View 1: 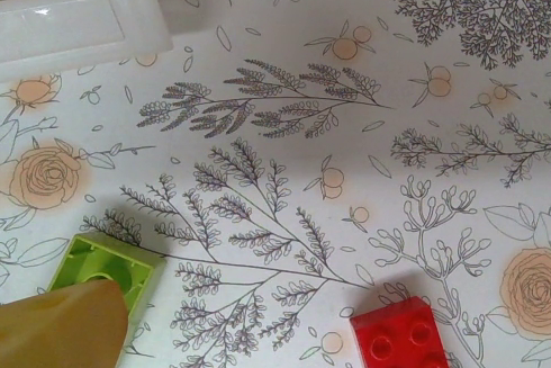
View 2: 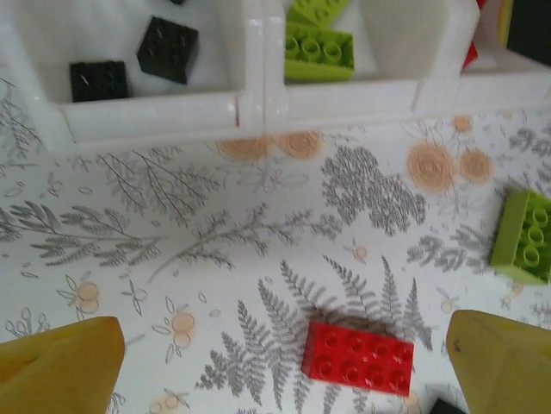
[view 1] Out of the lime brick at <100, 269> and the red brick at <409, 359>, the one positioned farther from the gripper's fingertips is the lime brick.
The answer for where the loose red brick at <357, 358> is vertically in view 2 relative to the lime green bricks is down.
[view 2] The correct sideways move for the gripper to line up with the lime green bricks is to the right.
